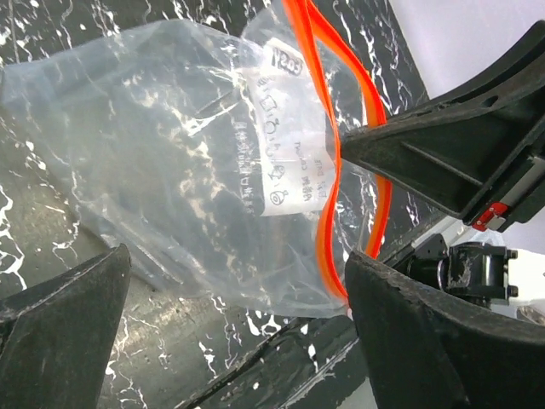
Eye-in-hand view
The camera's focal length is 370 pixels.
From where the camera stands, is the point at <236, 373> or the point at <340, 374> closer?
(A) the point at <236, 373> (B) the point at <340, 374>
A

Quick check: how far is the point at <236, 373> from the point at <513, 232>?
(A) 131 millimetres (B) 287 millimetres (C) 60 millimetres (D) 628 millimetres
D

How far off is the point at <412, 57> from the point at <404, 359>?
(A) 1416 millimetres (B) 2758 millimetres (C) 727 millimetres
C

what's the gap in depth from the point at <404, 359> to the point at <412, 57>
(A) 1166 millimetres (B) 2208 millimetres (C) 615 millimetres
C

Of the two, the point at <513, 232> and the point at <232, 305>, which one is farther back?
(A) the point at <513, 232> (B) the point at <232, 305>
A

Between the point at <340, 374> and the point at <0, 325>, how far is it?
(A) 777 millimetres (B) 1223 millimetres (C) 494 millimetres
C

Please tell me the depth of the point at <0, 325> as seen from the camera.
(A) 33 millimetres (B) 140 millimetres (C) 16 millimetres (D) 68 millimetres
D

